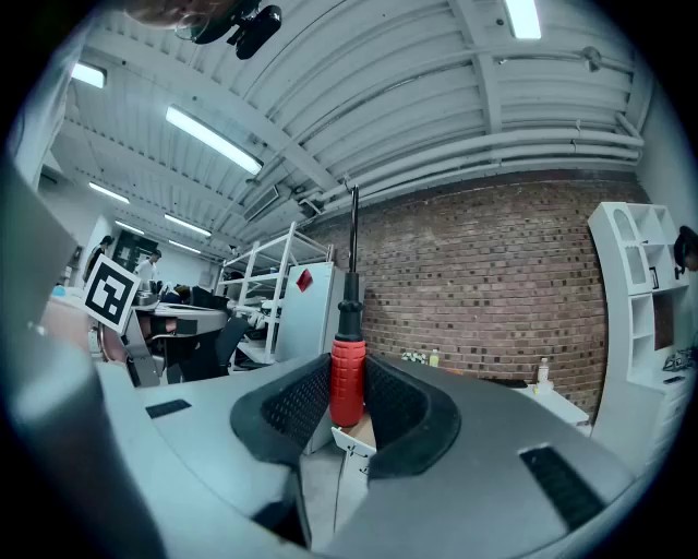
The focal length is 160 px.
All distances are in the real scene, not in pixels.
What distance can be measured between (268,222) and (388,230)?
2124mm

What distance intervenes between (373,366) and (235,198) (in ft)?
11.31

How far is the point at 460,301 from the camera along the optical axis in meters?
1.11

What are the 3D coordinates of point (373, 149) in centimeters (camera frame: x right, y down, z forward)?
(25.9, -137.0, 151.4)

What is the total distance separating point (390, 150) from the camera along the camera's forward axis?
4.881ft

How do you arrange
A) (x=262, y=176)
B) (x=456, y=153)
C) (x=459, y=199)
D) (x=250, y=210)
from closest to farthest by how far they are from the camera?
1. (x=456, y=153)
2. (x=459, y=199)
3. (x=262, y=176)
4. (x=250, y=210)

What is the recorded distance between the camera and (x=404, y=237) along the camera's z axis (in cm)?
154.4

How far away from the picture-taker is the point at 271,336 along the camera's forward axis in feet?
4.30

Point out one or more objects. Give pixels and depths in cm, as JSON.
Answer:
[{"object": "screwdriver", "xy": [350, 311], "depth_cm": 10.3}]

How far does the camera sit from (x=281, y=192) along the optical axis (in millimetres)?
2019

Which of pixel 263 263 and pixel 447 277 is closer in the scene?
pixel 447 277

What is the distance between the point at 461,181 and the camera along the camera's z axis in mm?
1296

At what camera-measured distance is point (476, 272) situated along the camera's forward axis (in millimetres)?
1086

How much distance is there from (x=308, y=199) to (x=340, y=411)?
2.28 meters

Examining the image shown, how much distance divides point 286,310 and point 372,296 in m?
0.81

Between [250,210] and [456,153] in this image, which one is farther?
[250,210]

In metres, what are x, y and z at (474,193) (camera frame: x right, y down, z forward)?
(1.149, -0.749, 1.199)

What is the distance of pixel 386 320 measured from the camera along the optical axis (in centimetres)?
143.2
